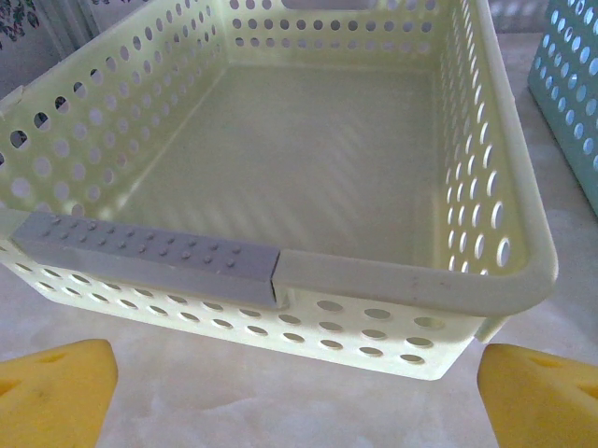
For the fingertips to meet the perforated plastic basket at [348, 144], what sideways, vertical and forward/back shift is required in centimeters? Answer: Right 4 centimeters, up 1 centimeter, forward 19 centimeters
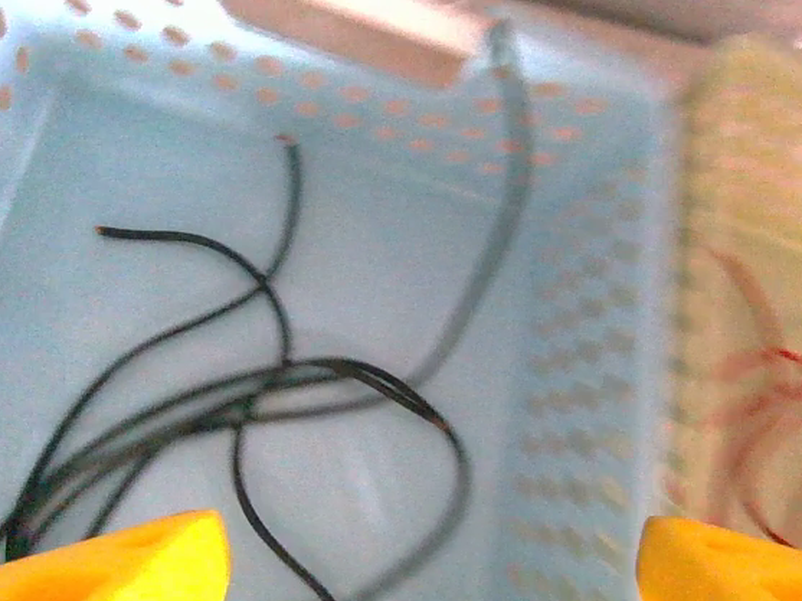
For the fingertips to meet the perforated plastic basket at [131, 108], what sideways, vertical and forward/back shift is required in centimeters? Answer: Left 10 centimeters, up 6 centimeters, forward 14 centimeters
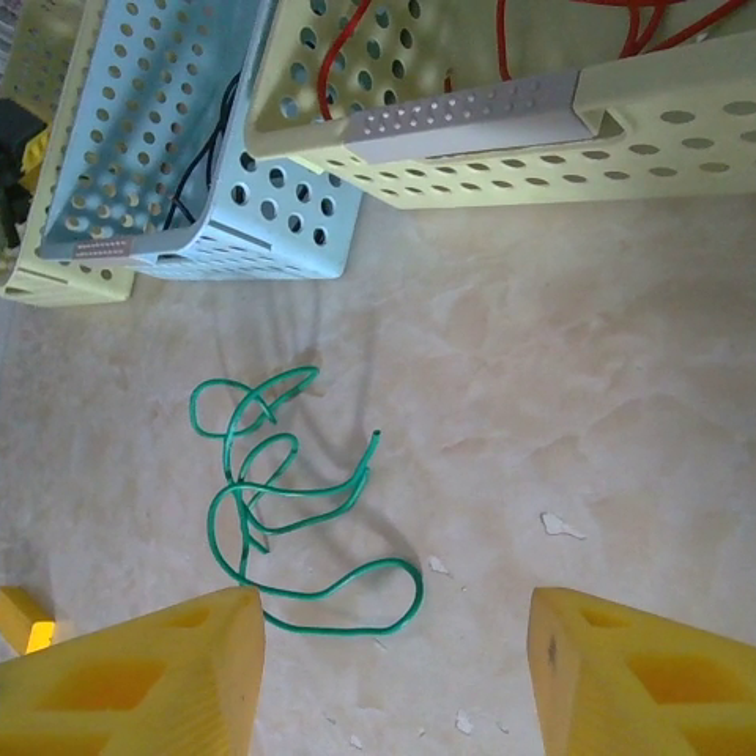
For the fingertips to meet the perforated plastic basket at [274, 219], what sideways, vertical and forward/back shift is required in centimeters? Answer: Left 5 centimeters, up 2 centimeters, forward 21 centimeters
